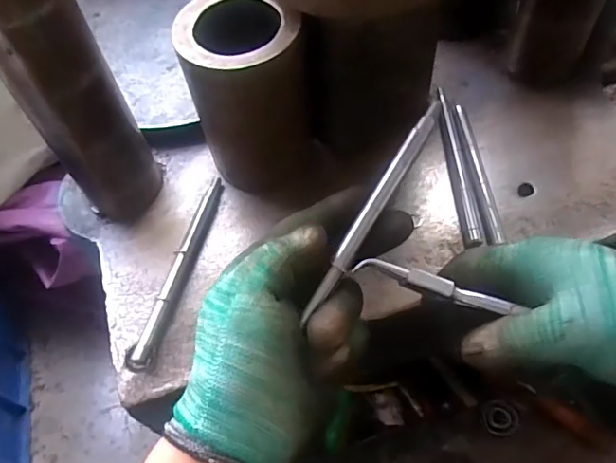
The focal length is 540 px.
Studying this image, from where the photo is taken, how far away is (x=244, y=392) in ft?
0.842

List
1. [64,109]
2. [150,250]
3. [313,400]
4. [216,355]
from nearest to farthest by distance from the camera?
1. [216,355]
2. [313,400]
3. [64,109]
4. [150,250]

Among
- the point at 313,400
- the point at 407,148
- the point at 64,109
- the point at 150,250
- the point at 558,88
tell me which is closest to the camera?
the point at 313,400

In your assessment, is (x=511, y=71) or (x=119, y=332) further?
(x=511, y=71)

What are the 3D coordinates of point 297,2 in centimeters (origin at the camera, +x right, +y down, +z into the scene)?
(-0.7, -14.2, 33.4)

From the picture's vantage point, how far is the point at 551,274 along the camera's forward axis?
27.5 centimetres

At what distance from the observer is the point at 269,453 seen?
0.867 feet

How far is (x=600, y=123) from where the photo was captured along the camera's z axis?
1.525 feet

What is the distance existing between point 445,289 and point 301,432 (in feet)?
0.358

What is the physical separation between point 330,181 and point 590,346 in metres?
0.278

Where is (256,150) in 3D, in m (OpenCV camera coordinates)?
(-0.039, -0.062, 0.410)

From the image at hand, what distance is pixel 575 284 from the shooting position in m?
0.263

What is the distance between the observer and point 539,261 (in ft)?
0.928

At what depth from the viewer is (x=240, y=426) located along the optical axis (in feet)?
0.845

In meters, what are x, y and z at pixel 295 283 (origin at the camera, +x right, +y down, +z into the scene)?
(-0.007, 0.028, 0.288)

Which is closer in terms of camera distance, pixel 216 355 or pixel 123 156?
pixel 216 355

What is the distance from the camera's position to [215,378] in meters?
0.256

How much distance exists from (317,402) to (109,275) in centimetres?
21.4

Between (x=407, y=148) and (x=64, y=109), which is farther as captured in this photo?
(x=64, y=109)

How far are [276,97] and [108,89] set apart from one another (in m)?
0.118

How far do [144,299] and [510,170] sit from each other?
31.2 centimetres

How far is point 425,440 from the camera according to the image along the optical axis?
0.768m

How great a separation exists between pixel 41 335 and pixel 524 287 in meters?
0.834
